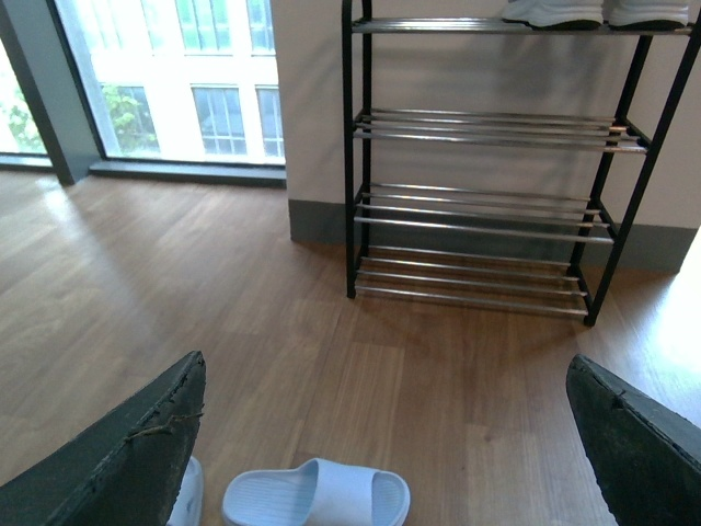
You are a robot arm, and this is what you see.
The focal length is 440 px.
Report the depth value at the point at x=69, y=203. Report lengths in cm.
139.7 cm.
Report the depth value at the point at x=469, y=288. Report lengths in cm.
98.2 cm.
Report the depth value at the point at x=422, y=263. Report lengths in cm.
104.6 cm.
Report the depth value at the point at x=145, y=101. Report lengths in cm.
158.6 cm.
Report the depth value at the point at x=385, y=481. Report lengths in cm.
60.0 cm.
